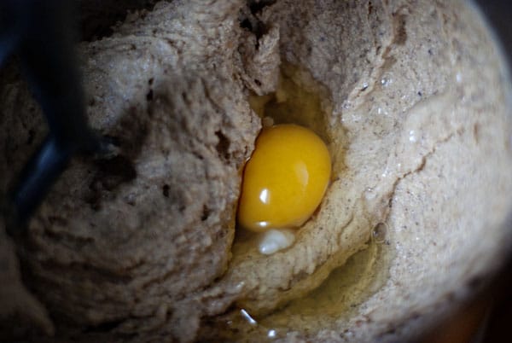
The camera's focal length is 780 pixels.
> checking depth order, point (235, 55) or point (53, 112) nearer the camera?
That would be point (53, 112).
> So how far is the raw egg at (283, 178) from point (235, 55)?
approx 0.05m
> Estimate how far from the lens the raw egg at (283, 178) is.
Close to 0.28m.
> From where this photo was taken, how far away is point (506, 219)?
That's 0.26m.
